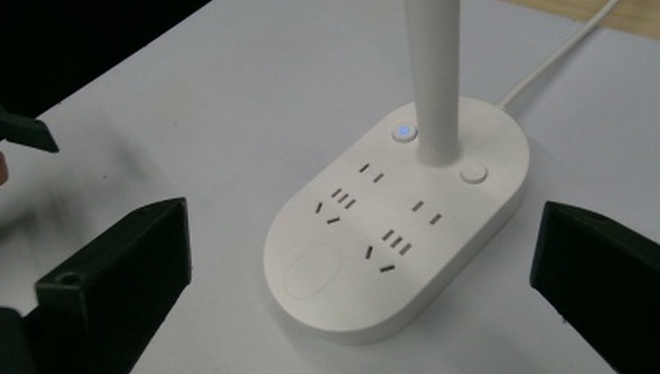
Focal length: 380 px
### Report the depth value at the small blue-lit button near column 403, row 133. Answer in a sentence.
The distance between the lens and the small blue-lit button near column 403, row 133 is 24.5 cm.

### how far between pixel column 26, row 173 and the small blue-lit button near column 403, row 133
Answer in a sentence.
The Euclidean distance from pixel column 26, row 173 to the small blue-lit button near column 403, row 133 measures 39.2 cm.

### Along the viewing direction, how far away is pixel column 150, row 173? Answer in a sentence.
The depth of pixel column 150, row 173 is 33.8 cm.

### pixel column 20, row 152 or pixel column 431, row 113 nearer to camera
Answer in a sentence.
Between pixel column 20, row 152 and pixel column 431, row 113, the one more in the foreground is pixel column 431, row 113.

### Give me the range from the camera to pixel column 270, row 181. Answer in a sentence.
The image puts pixel column 270, row 181 at a depth of 29.5 cm.

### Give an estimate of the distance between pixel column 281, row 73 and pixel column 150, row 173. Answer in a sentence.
distance from pixel column 281, row 73 to pixel column 150, row 173 is roughly 15.4 cm

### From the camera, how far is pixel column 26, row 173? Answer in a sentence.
From where the picture was taken, pixel column 26, row 173 is about 38.7 cm away.

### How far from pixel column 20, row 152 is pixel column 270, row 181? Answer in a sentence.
In the real scene, pixel column 270, row 181 and pixel column 20, row 152 are separated by 32.7 cm, point to point.

